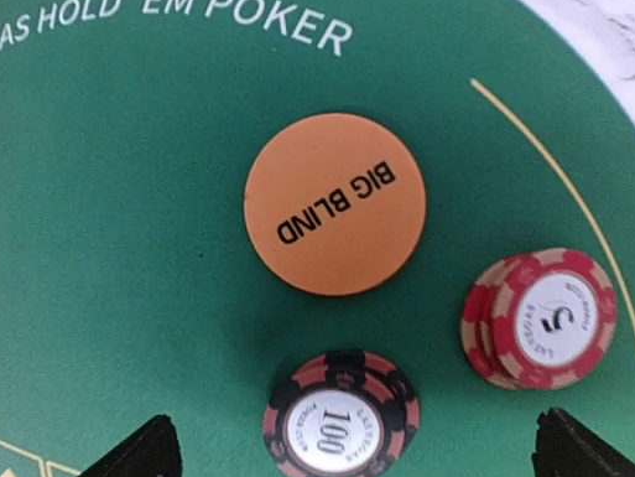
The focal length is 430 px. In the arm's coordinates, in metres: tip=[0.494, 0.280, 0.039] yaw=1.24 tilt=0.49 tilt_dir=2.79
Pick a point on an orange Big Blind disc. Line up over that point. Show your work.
Orange Big Blind disc: at (334, 205)
Where the gripper would land: (358, 420)
Offset right in the image ≈ -0.005 m
Offset up in the image ≈ 0.058 m
Image right, in the arm's axes = (cos(yaw), sin(yaw)) = (cos(1.24), sin(1.24)) = (0.325, 0.946)
Image up, in the arm's axes = (-sin(yaw), cos(yaw)) = (-0.946, 0.325)
Move = offset right × image right + offset up × image up = -0.005 × (0.325, 0.946) + 0.058 × (-0.946, 0.325) = (-0.056, 0.014) m
New position = tip + move = (0.494, 0.280) + (-0.056, 0.014) = (0.438, 0.294) m
Length of the move = √((-0.056)² + 0.014²) = 0.058 m
Lined up already (within 0.02 m)? 0.058 ≥ 0.02, so no
